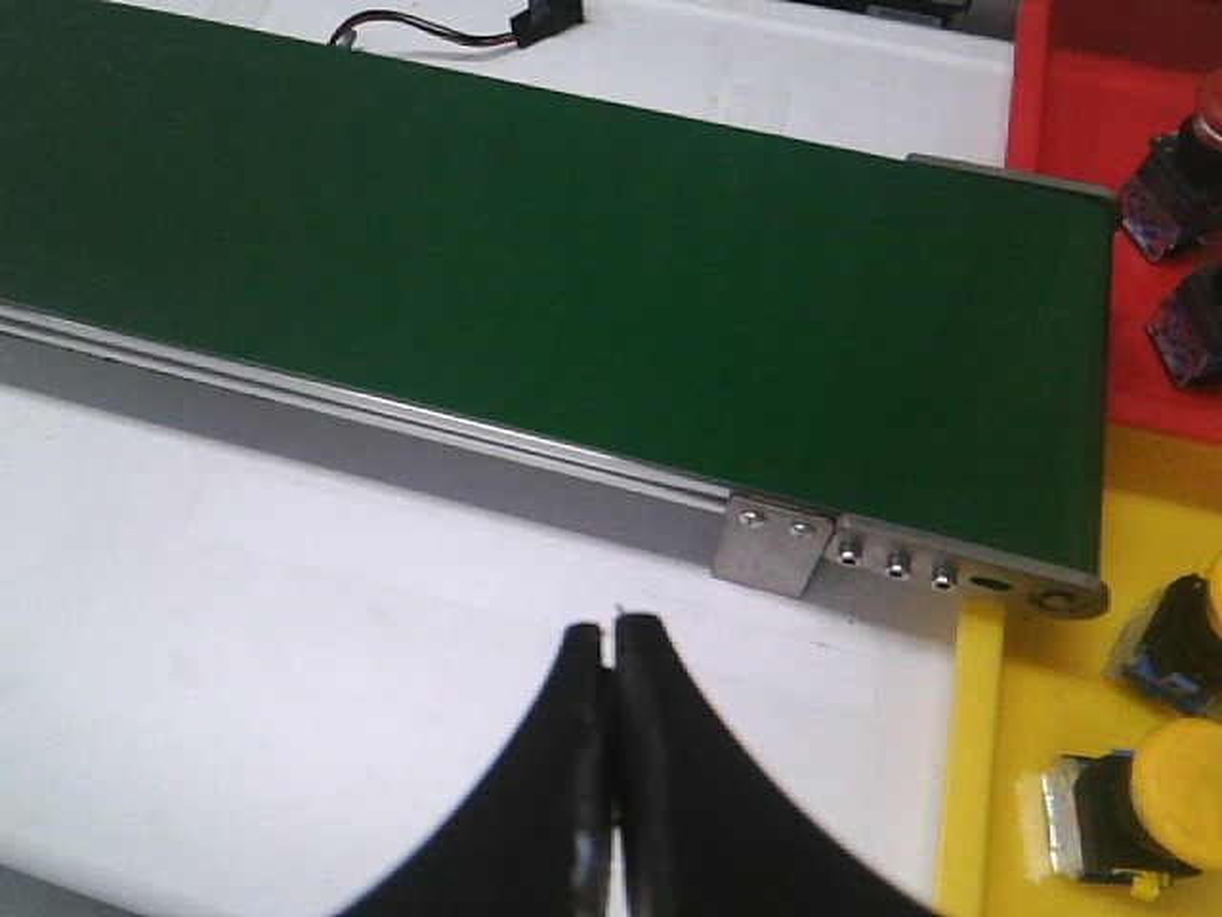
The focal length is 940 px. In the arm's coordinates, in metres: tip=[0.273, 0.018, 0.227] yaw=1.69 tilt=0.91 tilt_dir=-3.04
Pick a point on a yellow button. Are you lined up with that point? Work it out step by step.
Yellow button: pixel (1177, 765)
Going straight down, the gripper lands at: (620, 861)
Offset right in the picture ≈ 0.143 m
Offset up in the picture ≈ 0.019 m
Picture right, in the arm's axes = (cos(yaw), sin(yaw)) = (cos(1.69), sin(1.69)) = (-0.119, 0.993)
Picture up, in the arm's axes = (-sin(yaw), cos(yaw)) = (-0.993, -0.119)
Move = offset right × picture right + offset up × picture up = 0.143 × (-0.119, 0.993) + 0.019 × (-0.993, -0.119) = (-0.036, 0.140) m
Target = tip + move = (0.273, 0.018) + (-0.036, 0.140) = (0.237, 0.158) m
Distance to move = √((-0.036)² + 0.140²) = 0.145 m
Lined up (within 0.02 m)? 0.145 ≥ 0.02, so no
